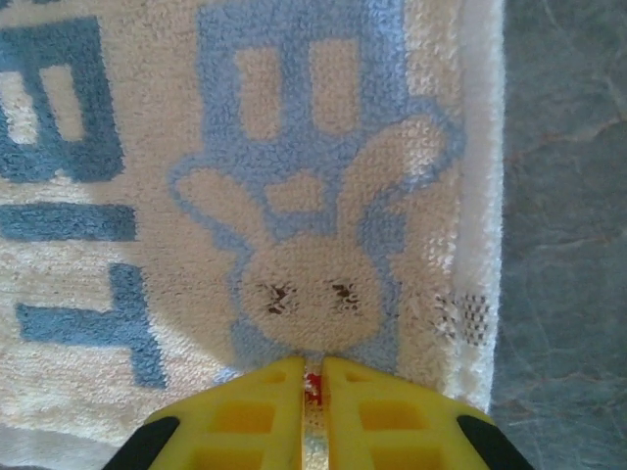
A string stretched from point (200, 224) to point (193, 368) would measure 38 millimeters.
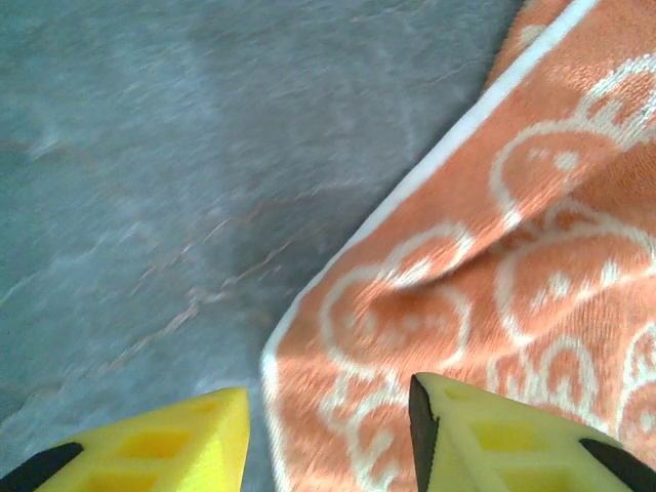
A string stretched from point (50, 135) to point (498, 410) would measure 143 millimeters.
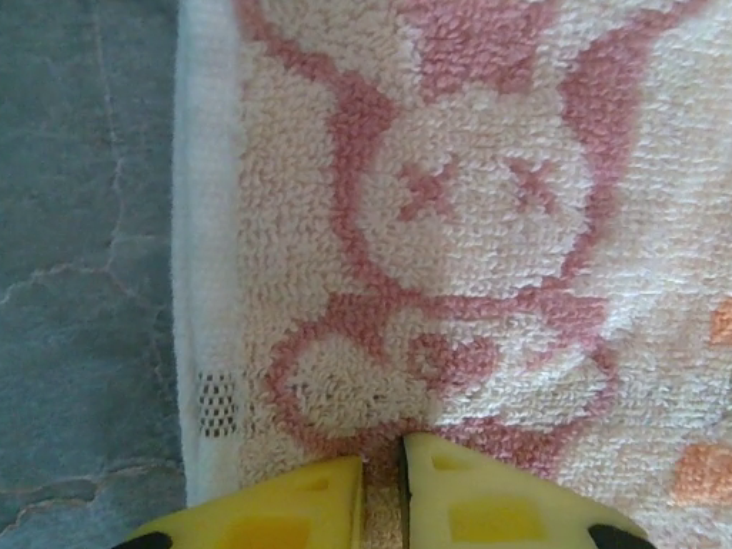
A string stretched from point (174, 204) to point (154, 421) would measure 35 millimeters.
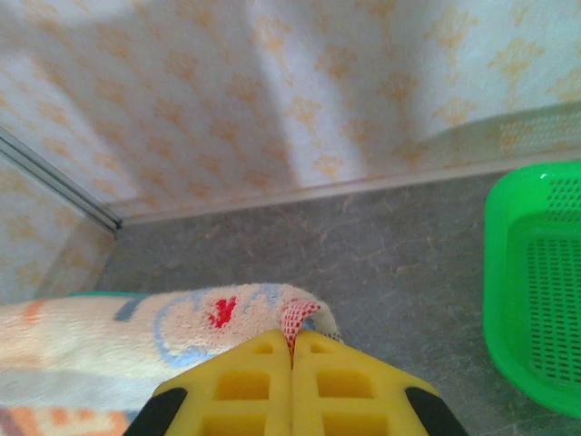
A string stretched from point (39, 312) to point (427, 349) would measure 413 millimeters.
